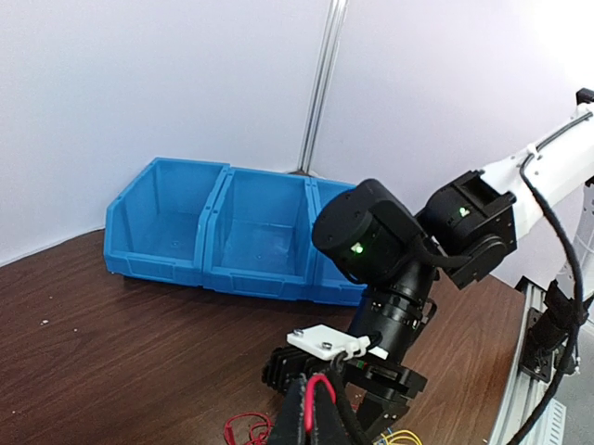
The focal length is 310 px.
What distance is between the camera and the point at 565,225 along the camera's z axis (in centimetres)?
53.8

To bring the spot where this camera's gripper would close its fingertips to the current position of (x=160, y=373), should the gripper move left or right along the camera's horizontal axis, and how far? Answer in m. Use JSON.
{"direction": "left", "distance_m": 0.173}

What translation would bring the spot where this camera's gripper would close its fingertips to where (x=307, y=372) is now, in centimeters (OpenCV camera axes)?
(0.1, 2.8, 7.5)

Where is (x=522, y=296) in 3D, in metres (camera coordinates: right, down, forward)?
(0.493, 0.146, 0.578)

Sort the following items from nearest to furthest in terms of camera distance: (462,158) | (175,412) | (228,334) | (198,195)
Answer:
(175,412), (228,334), (198,195), (462,158)

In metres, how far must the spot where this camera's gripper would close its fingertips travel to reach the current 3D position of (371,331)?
0.158

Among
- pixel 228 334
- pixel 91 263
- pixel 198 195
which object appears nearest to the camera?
pixel 228 334

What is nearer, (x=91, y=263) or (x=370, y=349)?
(x=370, y=349)

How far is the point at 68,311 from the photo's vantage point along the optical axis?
1.138 feet

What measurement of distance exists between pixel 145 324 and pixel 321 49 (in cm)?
80.3

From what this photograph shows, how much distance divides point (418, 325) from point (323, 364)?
118mm

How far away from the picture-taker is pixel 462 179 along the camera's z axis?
26.2cm

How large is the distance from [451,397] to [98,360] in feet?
1.516

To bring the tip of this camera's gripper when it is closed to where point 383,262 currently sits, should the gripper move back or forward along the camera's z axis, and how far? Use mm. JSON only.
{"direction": "forward", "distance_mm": 137}

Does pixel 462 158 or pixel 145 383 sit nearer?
pixel 145 383

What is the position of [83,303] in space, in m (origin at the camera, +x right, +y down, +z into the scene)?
(-0.320, 0.104, 0.368)

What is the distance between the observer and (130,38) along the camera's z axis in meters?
0.413

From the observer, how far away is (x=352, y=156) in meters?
0.861

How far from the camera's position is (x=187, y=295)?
435 mm

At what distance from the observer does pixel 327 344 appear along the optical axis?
187mm

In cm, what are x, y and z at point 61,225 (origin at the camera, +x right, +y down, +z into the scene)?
(-46.2, -1.1, 47.1)

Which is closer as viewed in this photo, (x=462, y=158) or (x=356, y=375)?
(x=356, y=375)

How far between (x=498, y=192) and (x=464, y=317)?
34.8cm

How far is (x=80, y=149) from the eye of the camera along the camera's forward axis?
1.454 ft

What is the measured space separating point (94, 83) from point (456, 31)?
2.466 ft

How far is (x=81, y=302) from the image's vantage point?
36.7 cm

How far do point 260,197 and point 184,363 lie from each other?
34.9 centimetres
